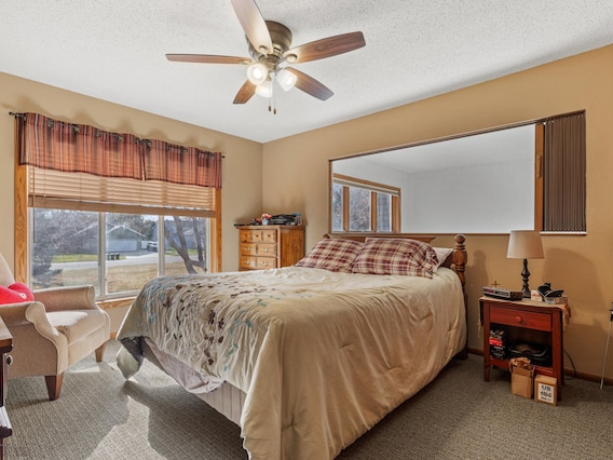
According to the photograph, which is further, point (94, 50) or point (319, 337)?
point (94, 50)

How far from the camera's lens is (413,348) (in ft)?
6.97

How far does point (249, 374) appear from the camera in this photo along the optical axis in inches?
57.4

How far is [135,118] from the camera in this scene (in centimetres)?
378

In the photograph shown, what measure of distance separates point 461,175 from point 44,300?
3.73m

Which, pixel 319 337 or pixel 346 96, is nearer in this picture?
pixel 319 337

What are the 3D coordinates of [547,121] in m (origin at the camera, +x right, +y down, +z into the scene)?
(1.95, -0.88, 2.68)

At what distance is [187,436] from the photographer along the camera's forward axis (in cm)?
185

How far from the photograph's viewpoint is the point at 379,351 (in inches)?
71.7

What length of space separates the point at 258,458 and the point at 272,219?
10.9ft

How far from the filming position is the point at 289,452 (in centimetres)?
141

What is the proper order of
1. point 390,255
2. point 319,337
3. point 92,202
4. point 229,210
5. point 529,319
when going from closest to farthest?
point 319,337
point 529,319
point 390,255
point 92,202
point 229,210

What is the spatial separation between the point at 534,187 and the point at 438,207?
0.82 m

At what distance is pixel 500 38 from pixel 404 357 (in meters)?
2.28

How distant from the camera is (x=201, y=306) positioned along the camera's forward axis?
6.04 feet

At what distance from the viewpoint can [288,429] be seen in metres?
1.41

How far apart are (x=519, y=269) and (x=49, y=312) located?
385 centimetres

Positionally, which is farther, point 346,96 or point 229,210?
point 229,210

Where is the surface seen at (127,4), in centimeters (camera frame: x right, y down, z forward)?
(-108, -136, 206)

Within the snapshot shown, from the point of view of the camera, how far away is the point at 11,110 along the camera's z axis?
302 cm

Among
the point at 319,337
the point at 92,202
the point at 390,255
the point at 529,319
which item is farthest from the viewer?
the point at 92,202

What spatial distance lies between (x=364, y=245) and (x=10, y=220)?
321cm

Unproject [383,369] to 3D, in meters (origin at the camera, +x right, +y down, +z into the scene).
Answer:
(0.43, 0.78, 1.86)
